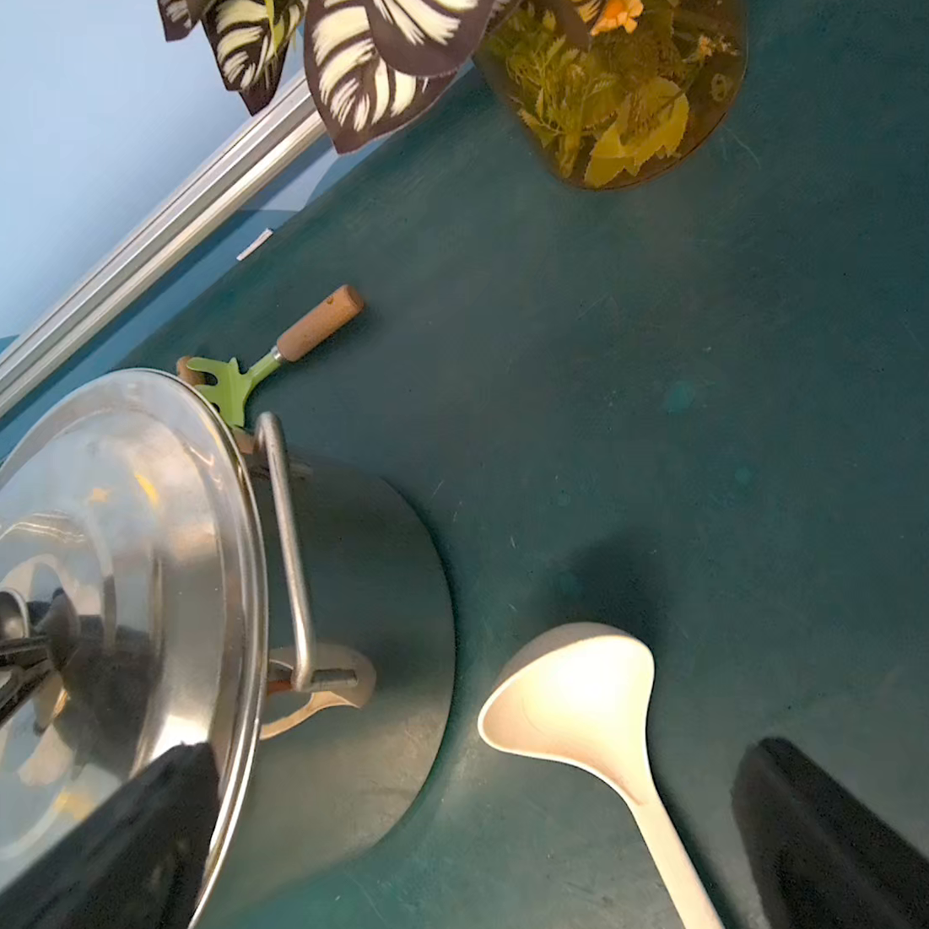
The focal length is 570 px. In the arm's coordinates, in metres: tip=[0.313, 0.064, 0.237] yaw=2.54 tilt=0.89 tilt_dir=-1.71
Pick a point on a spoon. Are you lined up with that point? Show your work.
Spoon: pixel (569, 701)
Spot straight below the gripper: (685, 707)
Error right in the picture ≈ -0.048 m
Error up in the picture ≈ 0.002 m
Picture right, in the arm's axes = (cos(yaw), sin(yaw)) = (cos(2.54), sin(2.54)) = (-0.824, 0.566)
Picture up, in the arm's axes = (-sin(yaw), cos(yaw)) = (-0.566, -0.824)
Move = error right · picture right + error up · picture up = -0.048 · (-0.824, 0.566) + 0.002 · (-0.566, -0.824) = (0.038, -0.029) m
Goal = tip + move = (0.313, 0.064) + (0.038, -0.029) = (0.351, 0.035) m
Distance to move = √(0.038² + (-0.029)²) = 0.048 m
Lined up (within 0.02 m)? 0.048 ≥ 0.02, so no
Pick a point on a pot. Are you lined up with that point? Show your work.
Pot: pixel (248, 591)
Spot straight below the gripper: (685, 707)
Error right in the picture ≈ -0.133 m
Error up in the picture ≈ 0.043 m
Picture right, in the arm's axes = (cos(yaw), sin(yaw)) = (cos(2.54), sin(2.54)) = (-0.824, 0.566)
Picture up, in the arm's axes = (-sin(yaw), cos(yaw)) = (-0.566, -0.824)
Move = error right · picture right + error up · picture up = -0.133 · (-0.824, 0.566) + 0.043 · (-0.566, -0.824) = (0.085, -0.111) m
Goal = tip + move = (0.313, 0.064) + (0.085, -0.111) = (0.398, -0.047) m
Distance to move = √(0.085² + (-0.111)²) = 0.140 m
Lined up (within 0.02 m)? 0.140 ≥ 0.02, so no
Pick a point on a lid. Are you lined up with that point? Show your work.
Lid: pixel (113, 521)
Spot straight below the gripper: (685, 707)
Error right in the picture ≈ -0.205 m
Error up in the picture ≈ 0.074 m
Picture right, in the arm's axes = (cos(yaw), sin(yaw)) = (cos(2.54), sin(2.54)) = (-0.824, 0.566)
Picture up, in the arm's axes = (-sin(yaw), cos(yaw)) = (-0.566, -0.824)
Move = error right · picture right + error up · picture up = -0.205 · (-0.824, 0.566) + 0.074 · (-0.566, -0.824) = (0.127, -0.177) m
Goal = tip + move = (0.313, 0.064) + (0.127, -0.177) = (0.440, -0.113) m
Distance to move = √(0.127² + (-0.177)²) = 0.218 m
Lined up (within 0.02 m)? 0.218 ≥ 0.02, so no
